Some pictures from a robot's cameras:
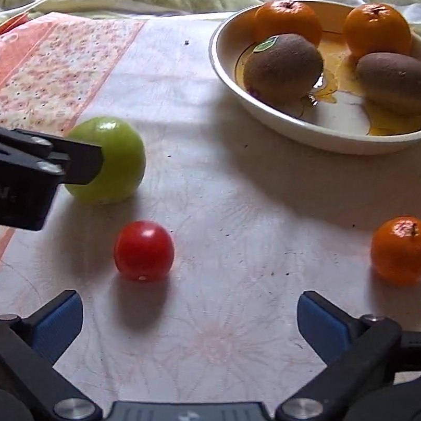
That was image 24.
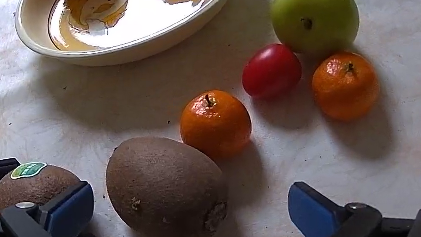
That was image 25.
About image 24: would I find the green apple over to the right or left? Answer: Left.
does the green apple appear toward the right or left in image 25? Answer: Right.
